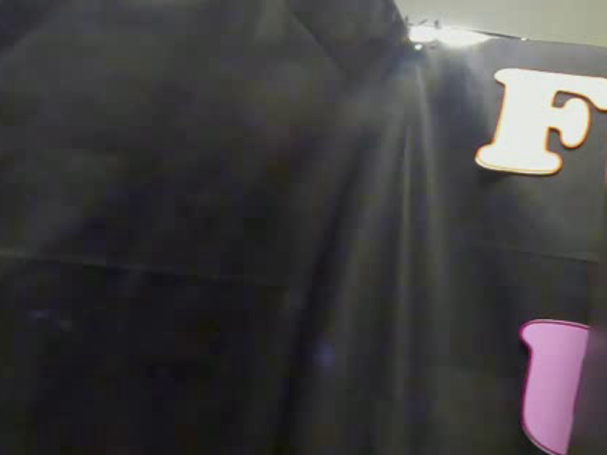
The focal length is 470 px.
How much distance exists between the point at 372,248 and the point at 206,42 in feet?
2.002

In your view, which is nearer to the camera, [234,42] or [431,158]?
[234,42]

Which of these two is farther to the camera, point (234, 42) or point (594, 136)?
point (594, 136)

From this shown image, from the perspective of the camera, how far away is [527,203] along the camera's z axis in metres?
0.876

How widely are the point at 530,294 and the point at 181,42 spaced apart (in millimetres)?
811

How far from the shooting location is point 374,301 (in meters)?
0.909

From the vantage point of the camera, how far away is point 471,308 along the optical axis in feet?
2.872

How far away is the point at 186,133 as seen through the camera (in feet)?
1.451

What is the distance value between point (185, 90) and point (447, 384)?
0.789m

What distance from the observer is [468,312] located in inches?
34.46

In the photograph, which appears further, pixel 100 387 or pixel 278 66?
pixel 278 66

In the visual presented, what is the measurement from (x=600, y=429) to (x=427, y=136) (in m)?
0.817

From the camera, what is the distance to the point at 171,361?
0.435 meters

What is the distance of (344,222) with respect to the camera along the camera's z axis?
2.860 feet

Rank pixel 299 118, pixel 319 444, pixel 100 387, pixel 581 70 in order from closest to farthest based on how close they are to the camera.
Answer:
pixel 100 387
pixel 299 118
pixel 319 444
pixel 581 70

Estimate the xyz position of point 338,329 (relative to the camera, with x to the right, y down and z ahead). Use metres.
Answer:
(0.063, 0.216, 0.838)

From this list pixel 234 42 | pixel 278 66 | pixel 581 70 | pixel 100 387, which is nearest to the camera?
pixel 100 387

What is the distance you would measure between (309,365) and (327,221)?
287mm

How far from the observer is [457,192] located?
37.41 inches

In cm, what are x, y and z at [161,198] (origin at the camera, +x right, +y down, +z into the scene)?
(-13.6, -3.6, 41.9)

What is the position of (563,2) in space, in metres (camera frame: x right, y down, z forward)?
(0.617, -0.775, 1.002)

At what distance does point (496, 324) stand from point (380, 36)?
2.400 feet

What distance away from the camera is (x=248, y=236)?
0.570 m
